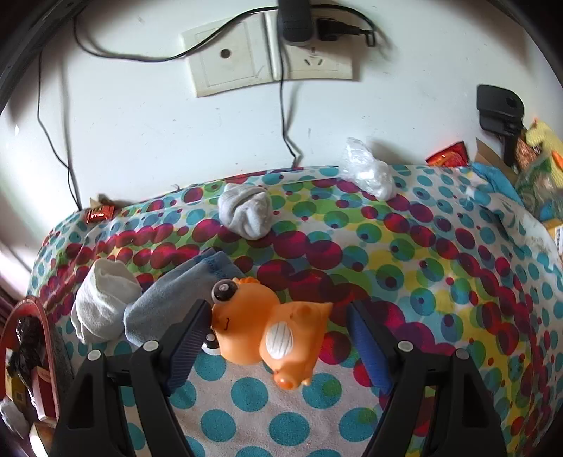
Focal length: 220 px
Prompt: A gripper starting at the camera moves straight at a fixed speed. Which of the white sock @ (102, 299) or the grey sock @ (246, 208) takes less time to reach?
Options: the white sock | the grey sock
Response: the white sock

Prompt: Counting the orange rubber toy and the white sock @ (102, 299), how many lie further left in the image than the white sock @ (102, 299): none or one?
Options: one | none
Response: none

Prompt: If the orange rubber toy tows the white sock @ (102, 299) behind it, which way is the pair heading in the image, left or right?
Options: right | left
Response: right

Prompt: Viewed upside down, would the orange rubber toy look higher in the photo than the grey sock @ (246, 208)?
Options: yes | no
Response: yes

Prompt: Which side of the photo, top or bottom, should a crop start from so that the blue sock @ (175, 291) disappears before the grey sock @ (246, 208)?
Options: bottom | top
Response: bottom

